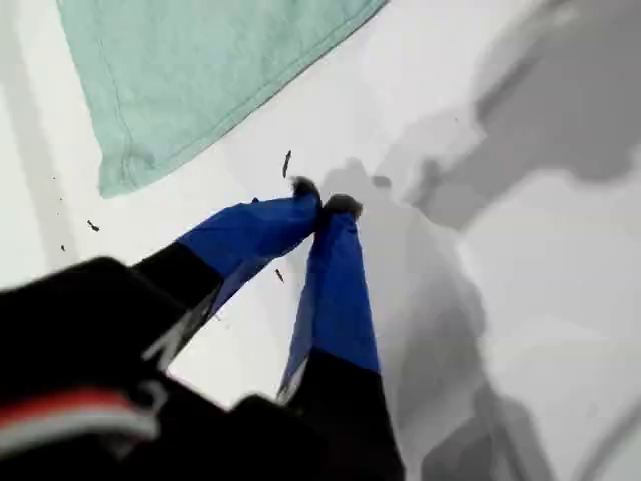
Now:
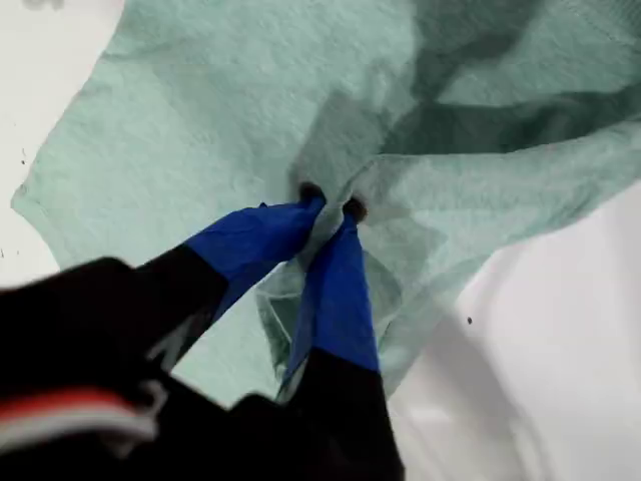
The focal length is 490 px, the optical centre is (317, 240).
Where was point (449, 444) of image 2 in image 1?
[496, 38]
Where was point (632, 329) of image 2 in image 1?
out of view
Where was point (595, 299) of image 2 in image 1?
out of view
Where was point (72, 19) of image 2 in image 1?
out of view
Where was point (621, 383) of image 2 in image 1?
out of view
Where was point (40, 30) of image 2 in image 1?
out of view
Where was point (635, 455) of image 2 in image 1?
out of view
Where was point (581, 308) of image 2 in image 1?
out of view
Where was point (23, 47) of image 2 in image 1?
out of view
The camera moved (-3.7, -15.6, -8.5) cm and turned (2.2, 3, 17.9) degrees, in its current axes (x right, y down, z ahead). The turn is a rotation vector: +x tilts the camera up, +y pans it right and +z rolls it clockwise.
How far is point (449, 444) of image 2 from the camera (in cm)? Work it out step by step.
Match in image 1: (496, 38)
Lens distortion: small
With the camera's turn undone = (496, 38) rotated by (-2.2, -3, -17.9) degrees = (400, 22)
Disparity in y = 22 - 444 = -422 px
Pixels from centre = 22 - 240 = -218 px
Depth = (focal length * move down - pixels from centre * move ahead) / disparity = (490 * (-15.6) - (-218) * (-8.5)) / (-422) = (-7644 - 1853) / (-422) = -9497 / (-422) = 22.5 cm
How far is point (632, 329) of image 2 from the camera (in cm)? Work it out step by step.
Match in image 1: out of view, so can't triangulate
Depth by eye: about 17.6 cm
